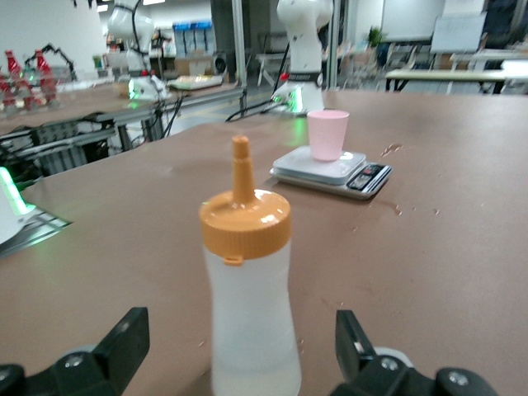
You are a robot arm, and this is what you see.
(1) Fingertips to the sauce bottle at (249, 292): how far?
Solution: approximately 2.0 centimeters
